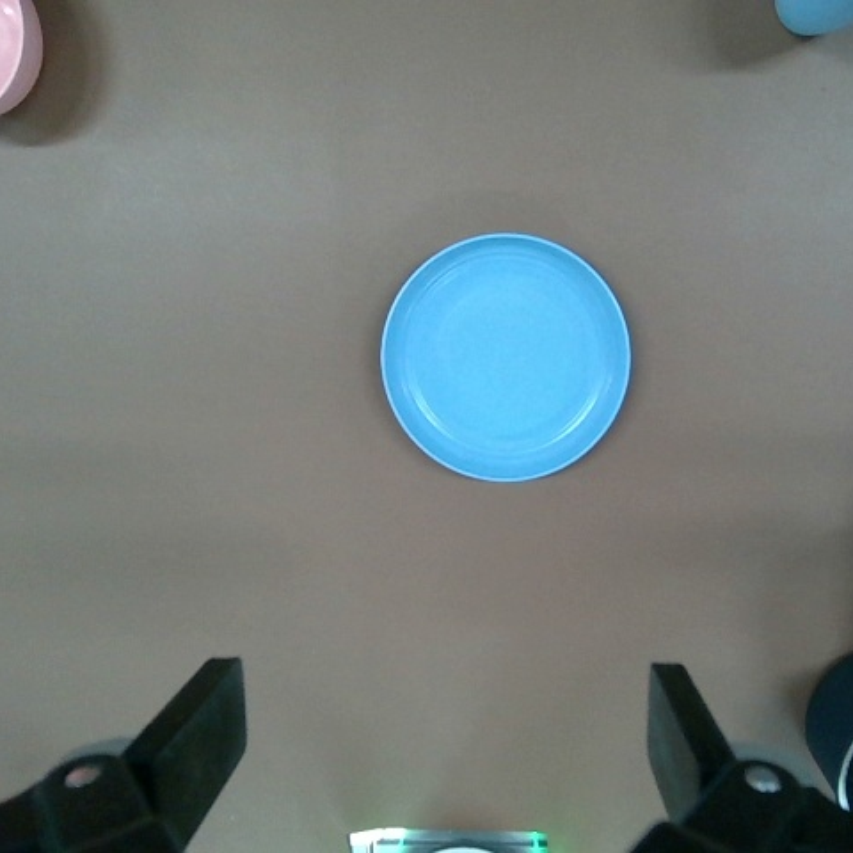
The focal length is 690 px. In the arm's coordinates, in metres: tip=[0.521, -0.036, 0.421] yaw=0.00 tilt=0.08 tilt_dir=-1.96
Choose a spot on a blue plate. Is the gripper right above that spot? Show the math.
Blue plate: at (507, 356)
Where the gripper would land: (496, 405)
Offset right in the picture ≈ 0.010 m
Offset up in the picture ≈ 0.041 m
Picture right, in the arm's axes = (cos(yaw), sin(yaw)) = (cos(0.00), sin(0.00)) = (1.000, 0.000)
Picture up, in the arm's axes = (-sin(yaw), cos(yaw)) = (0.000, 1.000)
Move = offset right × picture right + offset up × picture up = 0.010 × (1.000, 0.000) + 0.041 × (0.000, 1.000) = (0.010, 0.041) m
Target = tip + move = (0.521, -0.036) + (0.010, 0.041) = (0.531, 0.005) m
Length of the move = √(0.010² + 0.041²) = 0.042 m
Lined up (within 0.02 m)? 0.042 ≥ 0.02, so no
